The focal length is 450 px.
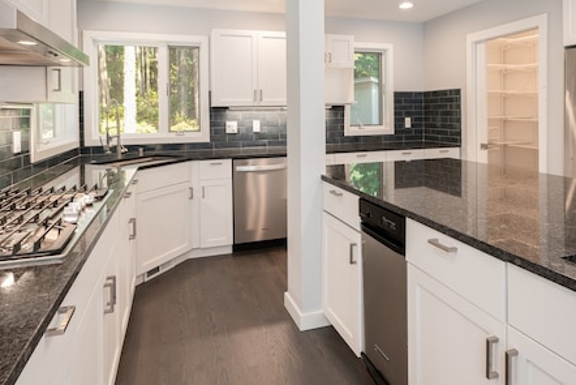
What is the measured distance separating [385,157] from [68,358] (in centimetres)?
394

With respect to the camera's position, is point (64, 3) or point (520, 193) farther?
point (64, 3)

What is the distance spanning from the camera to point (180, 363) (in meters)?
2.27

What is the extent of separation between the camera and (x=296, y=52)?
2526 millimetres

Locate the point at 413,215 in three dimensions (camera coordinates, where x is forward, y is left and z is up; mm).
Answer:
(1569, -436, -81)

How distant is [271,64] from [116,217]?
2.62 meters

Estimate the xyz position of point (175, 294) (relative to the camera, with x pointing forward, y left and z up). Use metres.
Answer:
(3.15, 0.79, -0.71)

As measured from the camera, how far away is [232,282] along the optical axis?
337 centimetres

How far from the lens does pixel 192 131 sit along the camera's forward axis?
171 inches

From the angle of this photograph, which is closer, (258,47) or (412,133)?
(258,47)

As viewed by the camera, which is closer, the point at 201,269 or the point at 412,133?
the point at 201,269

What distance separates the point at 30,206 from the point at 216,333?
1259 mm

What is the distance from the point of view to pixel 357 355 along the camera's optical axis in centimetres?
217

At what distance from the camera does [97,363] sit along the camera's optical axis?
1509 mm

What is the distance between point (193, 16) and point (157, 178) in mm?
1748

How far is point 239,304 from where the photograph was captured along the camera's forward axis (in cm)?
296

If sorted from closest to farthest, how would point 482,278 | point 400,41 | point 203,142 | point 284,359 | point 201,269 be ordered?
point 482,278 → point 284,359 → point 201,269 → point 203,142 → point 400,41

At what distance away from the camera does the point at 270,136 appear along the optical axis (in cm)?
460

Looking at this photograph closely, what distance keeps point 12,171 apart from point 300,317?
1.75 m

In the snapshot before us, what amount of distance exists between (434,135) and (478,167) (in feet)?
8.73

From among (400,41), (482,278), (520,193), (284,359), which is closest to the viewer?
(482,278)

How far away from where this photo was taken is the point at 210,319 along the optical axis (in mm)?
2753

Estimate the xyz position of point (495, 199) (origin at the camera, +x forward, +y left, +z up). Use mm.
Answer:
(1731, -794, -24)
